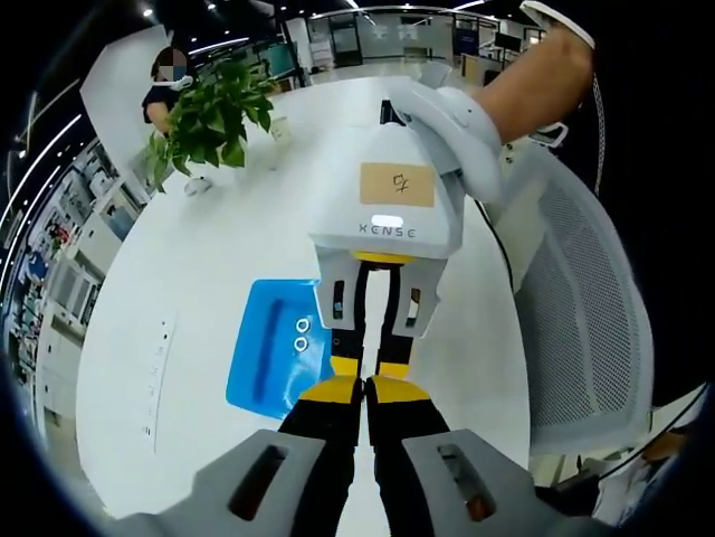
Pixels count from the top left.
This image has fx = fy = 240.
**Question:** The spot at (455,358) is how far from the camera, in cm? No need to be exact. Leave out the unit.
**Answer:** 26

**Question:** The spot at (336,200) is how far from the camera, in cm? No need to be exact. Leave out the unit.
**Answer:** 8

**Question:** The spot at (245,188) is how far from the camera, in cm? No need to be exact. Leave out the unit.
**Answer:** 53

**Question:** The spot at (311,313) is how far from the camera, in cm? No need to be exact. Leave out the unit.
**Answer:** 31

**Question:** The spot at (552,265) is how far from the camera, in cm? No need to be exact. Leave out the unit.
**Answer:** 27

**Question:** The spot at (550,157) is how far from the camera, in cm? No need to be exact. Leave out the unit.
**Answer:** 25

